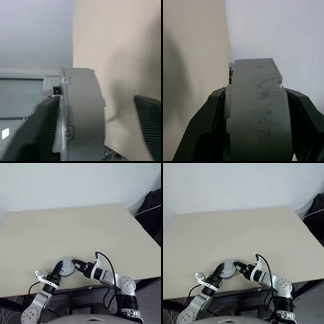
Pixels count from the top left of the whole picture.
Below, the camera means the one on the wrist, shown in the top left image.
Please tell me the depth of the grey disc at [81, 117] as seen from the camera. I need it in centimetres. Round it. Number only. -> 10
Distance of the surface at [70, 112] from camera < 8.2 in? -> Yes
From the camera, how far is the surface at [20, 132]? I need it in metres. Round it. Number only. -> 0.06
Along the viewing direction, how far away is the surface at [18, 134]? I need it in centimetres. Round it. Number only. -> 6
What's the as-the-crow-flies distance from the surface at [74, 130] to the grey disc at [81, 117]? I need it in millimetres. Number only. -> 10
